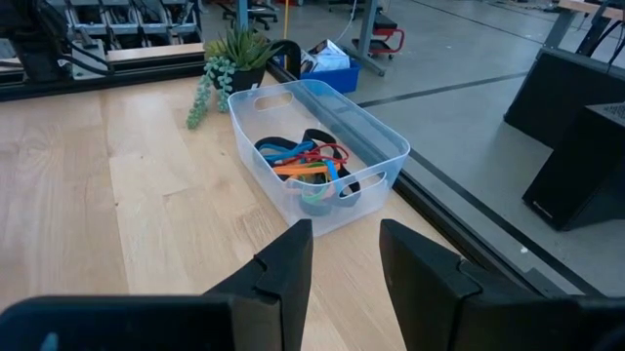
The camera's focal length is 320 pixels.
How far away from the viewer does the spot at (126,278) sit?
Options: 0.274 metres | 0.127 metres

0.274 metres

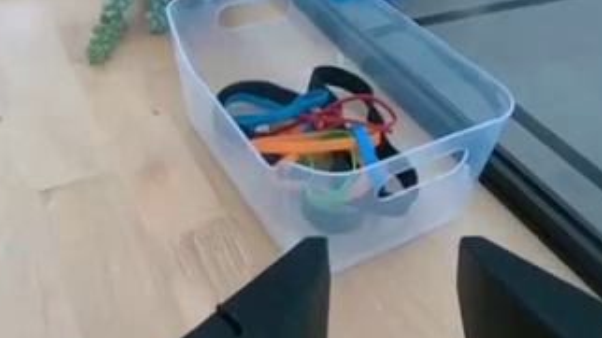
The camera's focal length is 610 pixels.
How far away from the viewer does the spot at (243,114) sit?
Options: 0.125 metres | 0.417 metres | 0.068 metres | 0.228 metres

0.417 metres

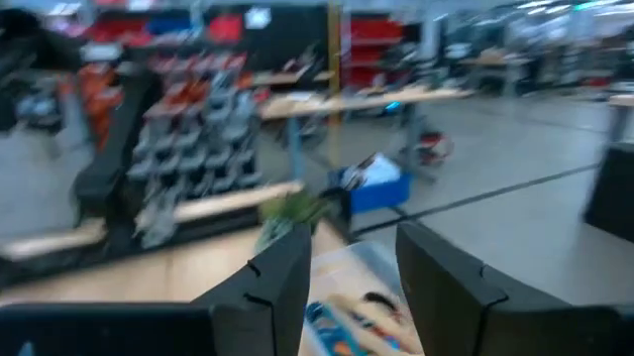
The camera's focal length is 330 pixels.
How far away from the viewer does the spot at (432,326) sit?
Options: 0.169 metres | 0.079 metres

0.079 metres

